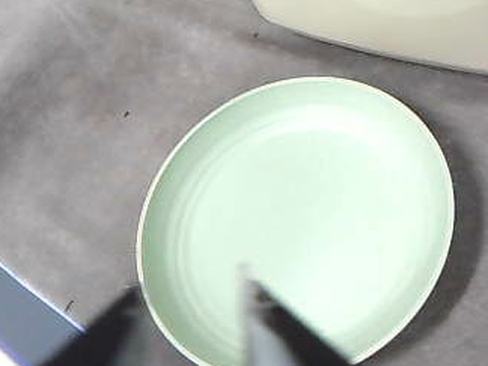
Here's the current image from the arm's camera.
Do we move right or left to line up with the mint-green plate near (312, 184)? Right
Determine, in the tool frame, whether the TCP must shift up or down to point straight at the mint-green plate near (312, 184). Down
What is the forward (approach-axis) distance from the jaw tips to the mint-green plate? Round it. 28 centimetres
